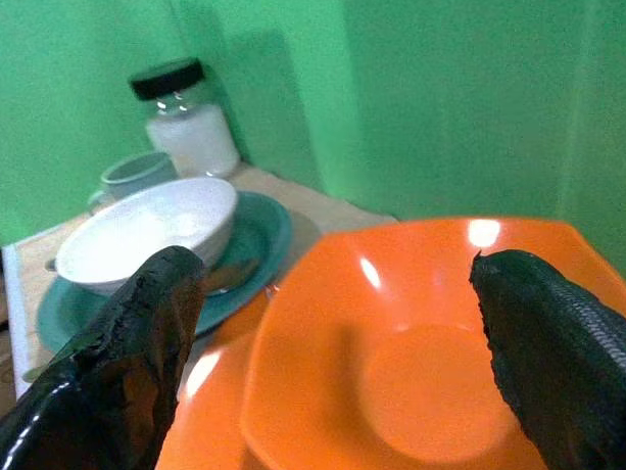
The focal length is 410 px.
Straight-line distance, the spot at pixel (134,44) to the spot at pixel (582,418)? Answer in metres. Somewhere around 0.605 metres.
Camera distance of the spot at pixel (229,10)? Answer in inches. Close to 16.7 inches.
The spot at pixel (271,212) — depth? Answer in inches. About 15.8 inches from the camera.
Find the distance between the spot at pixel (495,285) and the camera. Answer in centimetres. The camera is 8.8 centimetres from the spot at pixel (495,285).
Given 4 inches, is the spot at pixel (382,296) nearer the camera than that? No
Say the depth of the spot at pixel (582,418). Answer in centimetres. 6.4 centimetres.
